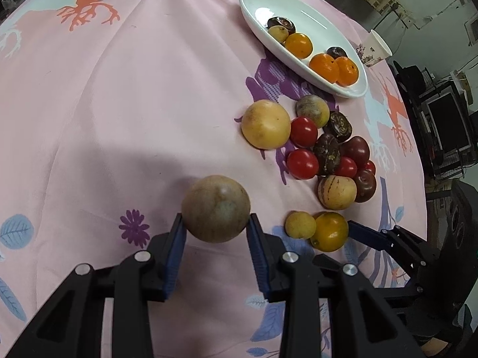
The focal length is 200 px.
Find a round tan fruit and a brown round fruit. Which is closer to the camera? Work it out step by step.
Round tan fruit: pixel (266, 124), depth ≈ 16.3 cm
Brown round fruit: pixel (216, 205), depth ≈ 10.5 cm
Comparison: 10.5 < 16.3
Closer: brown round fruit
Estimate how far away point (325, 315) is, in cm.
15.7
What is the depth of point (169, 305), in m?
0.125
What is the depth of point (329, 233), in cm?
15.4
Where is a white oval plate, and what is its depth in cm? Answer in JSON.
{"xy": [260, 2], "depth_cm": 25.7}
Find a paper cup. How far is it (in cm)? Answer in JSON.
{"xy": [368, 55], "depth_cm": 30.1}
